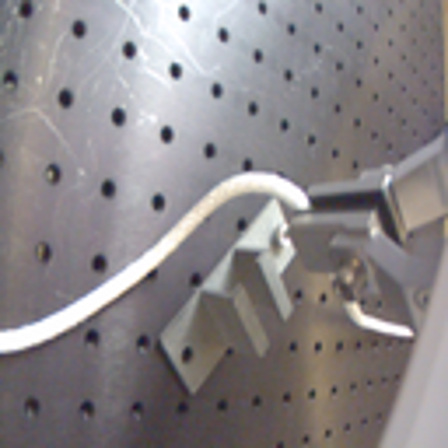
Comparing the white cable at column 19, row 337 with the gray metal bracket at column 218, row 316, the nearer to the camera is the white cable.
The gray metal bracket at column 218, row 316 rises 1 in from the table.
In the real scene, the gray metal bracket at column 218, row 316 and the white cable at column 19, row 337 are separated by 4 in, point to point.
